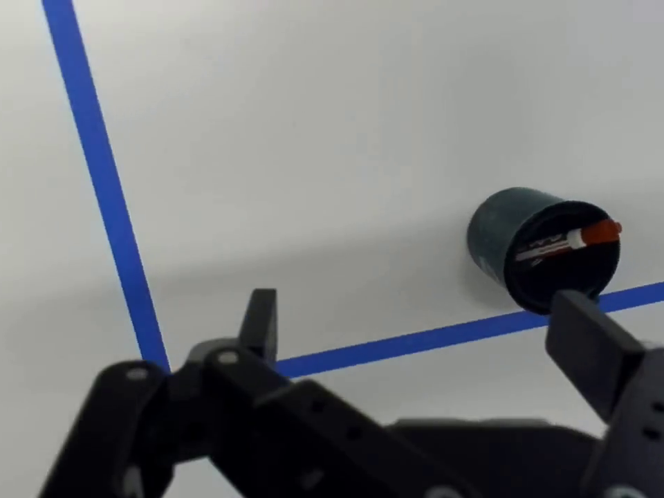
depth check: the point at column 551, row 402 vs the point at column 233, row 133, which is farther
the point at column 551, row 402
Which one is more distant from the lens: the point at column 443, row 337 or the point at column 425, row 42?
the point at column 443, row 337
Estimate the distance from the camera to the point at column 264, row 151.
458 mm
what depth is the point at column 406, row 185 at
489 mm
